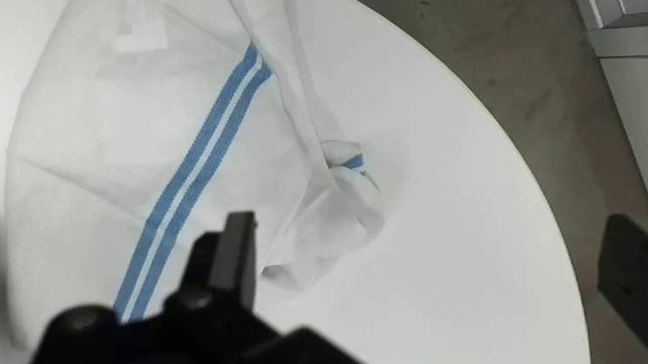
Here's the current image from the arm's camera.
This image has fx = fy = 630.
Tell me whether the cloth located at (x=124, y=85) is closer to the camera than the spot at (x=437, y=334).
yes
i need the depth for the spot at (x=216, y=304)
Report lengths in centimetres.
Around 11.5 centimetres.
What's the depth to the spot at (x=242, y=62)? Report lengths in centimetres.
The spot at (x=242, y=62) sits about 46.8 centimetres away.
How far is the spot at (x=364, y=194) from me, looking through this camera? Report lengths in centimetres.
Close to 51.5 centimetres.
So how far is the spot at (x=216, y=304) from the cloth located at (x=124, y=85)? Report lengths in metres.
0.367 metres or so.
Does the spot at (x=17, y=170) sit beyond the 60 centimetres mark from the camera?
no
